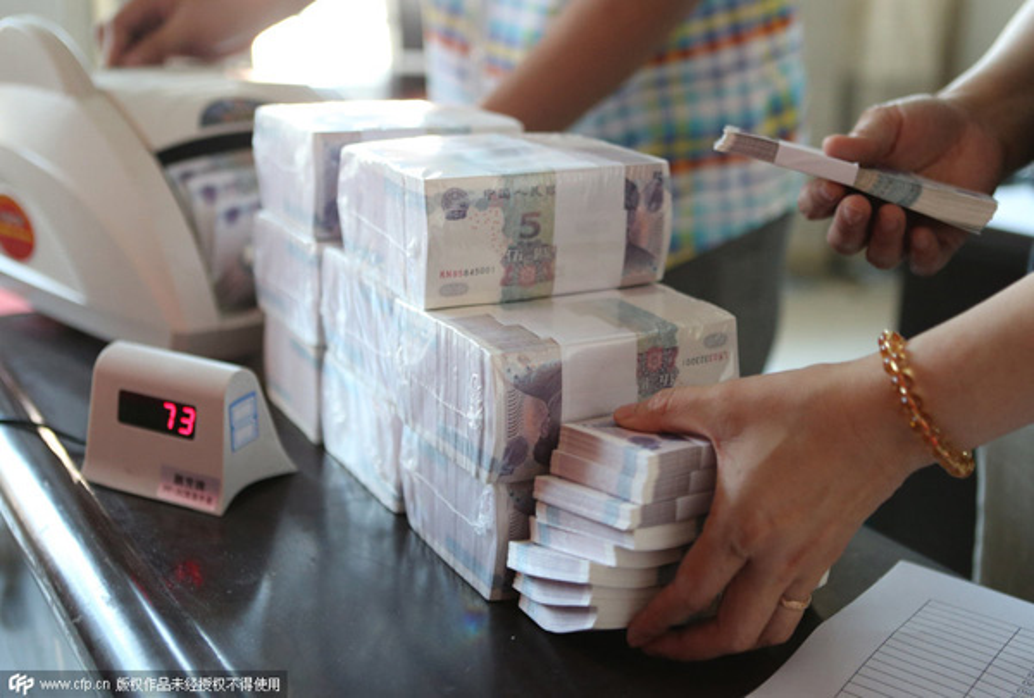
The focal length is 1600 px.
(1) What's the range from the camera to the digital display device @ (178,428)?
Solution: Approximately 81.4 centimeters.
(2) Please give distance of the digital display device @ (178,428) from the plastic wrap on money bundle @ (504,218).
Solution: I'd say 20.5 centimeters.
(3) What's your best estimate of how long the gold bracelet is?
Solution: 6.6 centimeters.
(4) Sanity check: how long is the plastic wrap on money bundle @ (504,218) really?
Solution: 15.7 centimeters.
